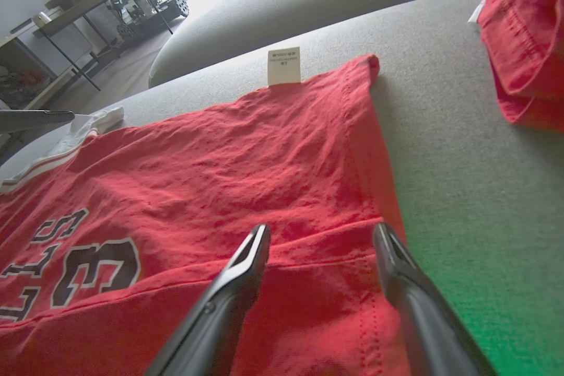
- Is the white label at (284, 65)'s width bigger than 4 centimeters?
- no
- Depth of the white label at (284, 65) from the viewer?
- 201 millimeters
